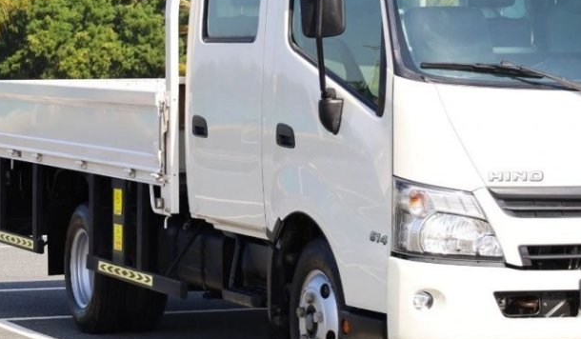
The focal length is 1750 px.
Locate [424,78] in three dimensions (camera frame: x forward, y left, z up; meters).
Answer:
(7.93, -0.61, 0.41)

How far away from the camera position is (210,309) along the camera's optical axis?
1324cm

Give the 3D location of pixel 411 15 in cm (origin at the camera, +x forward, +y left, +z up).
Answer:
(817, -57, 72)

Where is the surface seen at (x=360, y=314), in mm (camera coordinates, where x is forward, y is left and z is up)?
(8240, -329, -682)

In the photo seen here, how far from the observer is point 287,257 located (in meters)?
9.09

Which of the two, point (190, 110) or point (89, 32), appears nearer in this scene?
point (190, 110)

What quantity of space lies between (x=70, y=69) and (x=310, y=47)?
54611mm

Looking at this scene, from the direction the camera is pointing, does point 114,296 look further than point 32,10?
No

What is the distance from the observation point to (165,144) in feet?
33.8

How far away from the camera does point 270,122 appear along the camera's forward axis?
9.11 meters

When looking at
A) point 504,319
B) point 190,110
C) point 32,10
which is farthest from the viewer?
point 32,10

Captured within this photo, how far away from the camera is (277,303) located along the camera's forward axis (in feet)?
30.1

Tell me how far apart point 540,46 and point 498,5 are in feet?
0.94

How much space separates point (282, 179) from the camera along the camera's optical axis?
899 centimetres

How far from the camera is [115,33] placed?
6474 cm

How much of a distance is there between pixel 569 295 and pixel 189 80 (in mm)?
3012

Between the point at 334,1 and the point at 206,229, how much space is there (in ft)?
8.64

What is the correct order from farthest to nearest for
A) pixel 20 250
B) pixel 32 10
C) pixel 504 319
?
1. pixel 32 10
2. pixel 20 250
3. pixel 504 319

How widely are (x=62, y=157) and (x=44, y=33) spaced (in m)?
51.4

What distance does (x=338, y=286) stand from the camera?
8.48 metres

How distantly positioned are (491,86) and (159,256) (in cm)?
349

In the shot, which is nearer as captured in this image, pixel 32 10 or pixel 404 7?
pixel 404 7

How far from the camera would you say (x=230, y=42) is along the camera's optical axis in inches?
378
